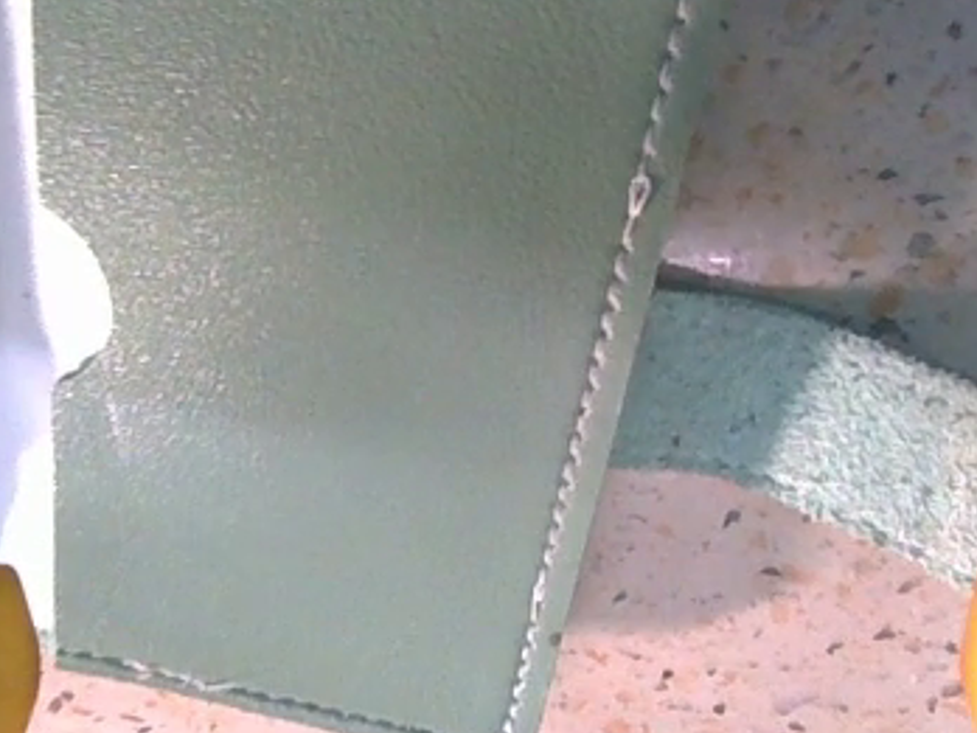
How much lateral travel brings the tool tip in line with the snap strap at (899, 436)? Taken left-right from the claw, the snap strap at (899, 436) is located 4.0 centimeters right.
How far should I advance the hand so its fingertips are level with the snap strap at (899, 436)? Counting only the direction the gripper points, the snap strap at (899, 436) is ahead of the jaw tips by 1.9 centimeters.
